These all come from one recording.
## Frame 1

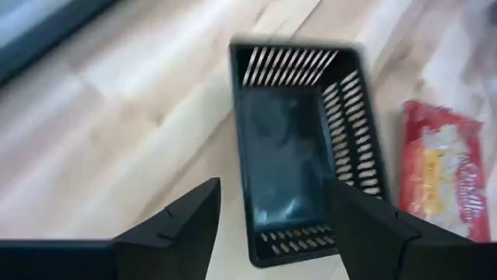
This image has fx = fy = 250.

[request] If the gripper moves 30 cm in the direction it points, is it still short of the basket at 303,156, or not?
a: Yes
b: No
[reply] b
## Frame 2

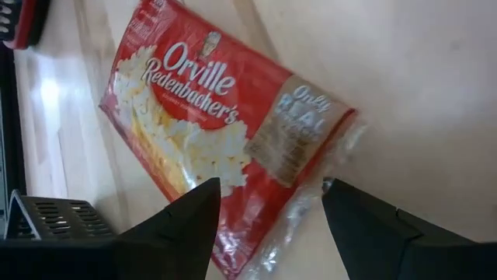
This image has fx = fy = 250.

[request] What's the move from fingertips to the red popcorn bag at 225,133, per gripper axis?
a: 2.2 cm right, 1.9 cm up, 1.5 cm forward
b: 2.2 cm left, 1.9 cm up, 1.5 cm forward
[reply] b
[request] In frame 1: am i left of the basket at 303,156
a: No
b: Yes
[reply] b
